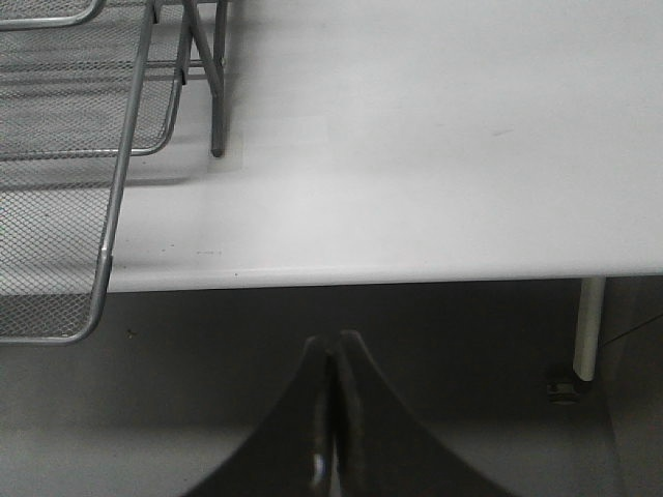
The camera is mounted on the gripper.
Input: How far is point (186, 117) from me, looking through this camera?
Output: 46.3 cm.
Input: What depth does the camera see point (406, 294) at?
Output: It's roughly 112.2 cm from the lens.
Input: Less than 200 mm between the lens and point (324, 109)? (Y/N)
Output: N
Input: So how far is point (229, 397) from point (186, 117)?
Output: ~77.0 cm
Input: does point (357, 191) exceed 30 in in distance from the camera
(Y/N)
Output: N
